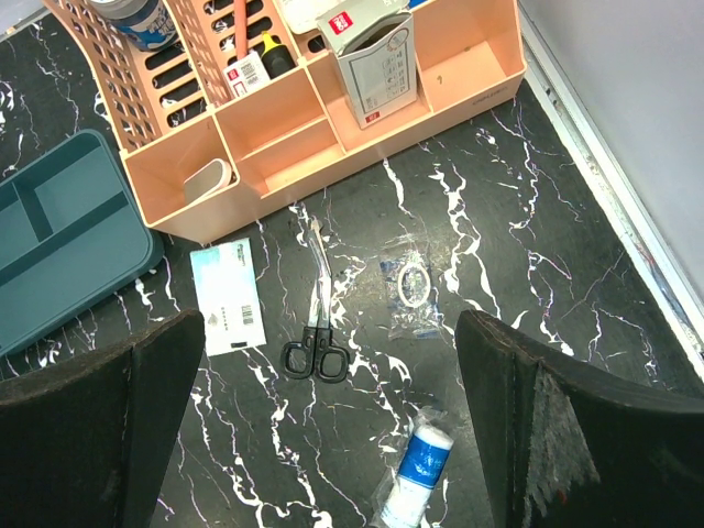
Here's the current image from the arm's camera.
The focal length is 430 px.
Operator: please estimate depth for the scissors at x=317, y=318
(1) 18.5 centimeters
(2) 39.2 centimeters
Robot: 2
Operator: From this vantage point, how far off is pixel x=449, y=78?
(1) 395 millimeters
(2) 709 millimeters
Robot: 1
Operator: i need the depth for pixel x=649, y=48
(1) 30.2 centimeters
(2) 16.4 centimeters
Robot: 1
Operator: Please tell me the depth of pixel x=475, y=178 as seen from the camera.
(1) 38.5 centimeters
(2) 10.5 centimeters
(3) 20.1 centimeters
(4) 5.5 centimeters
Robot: 1
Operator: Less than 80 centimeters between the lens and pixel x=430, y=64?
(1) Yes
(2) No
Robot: 1
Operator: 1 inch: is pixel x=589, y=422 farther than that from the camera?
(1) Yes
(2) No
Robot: 1
